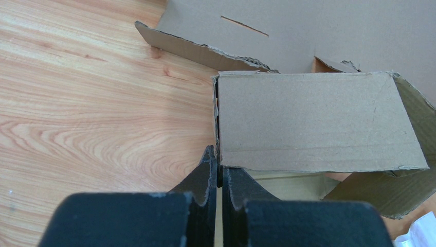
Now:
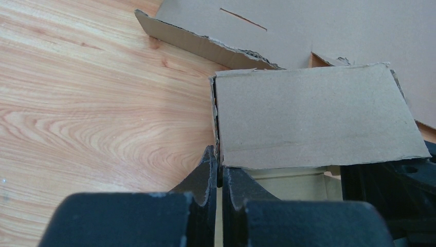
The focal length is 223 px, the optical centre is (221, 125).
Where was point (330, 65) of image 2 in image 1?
[334, 69]
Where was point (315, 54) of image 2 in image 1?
[319, 59]
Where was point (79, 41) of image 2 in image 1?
[83, 54]
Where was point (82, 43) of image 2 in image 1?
[86, 56]
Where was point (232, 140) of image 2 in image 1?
moved
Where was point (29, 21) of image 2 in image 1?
[35, 36]
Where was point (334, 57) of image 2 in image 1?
[338, 60]
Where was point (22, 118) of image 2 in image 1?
[28, 129]
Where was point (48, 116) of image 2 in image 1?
[53, 127]
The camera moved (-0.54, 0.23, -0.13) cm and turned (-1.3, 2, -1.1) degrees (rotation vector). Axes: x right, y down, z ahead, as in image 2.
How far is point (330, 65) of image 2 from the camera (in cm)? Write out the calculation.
Same point in image 1: (334, 69)
Lens distortion: small
Without the rotation = (334, 69) rotated by (1.3, -2, 1.1) degrees = (326, 67)
Disparity in x = 326 - 330 = -4 px, too small to triangulate
Estimated depth: about 26.2 cm
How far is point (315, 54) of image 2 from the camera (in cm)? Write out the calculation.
Same point in image 1: (319, 59)
Lens distortion: small
Without the rotation = (319, 59) rotated by (1.3, -2, 1.1) degrees = (312, 56)
Disparity in x = 312 - 315 = -3 px, too small to triangulate
Estimated depth: about 26.6 cm
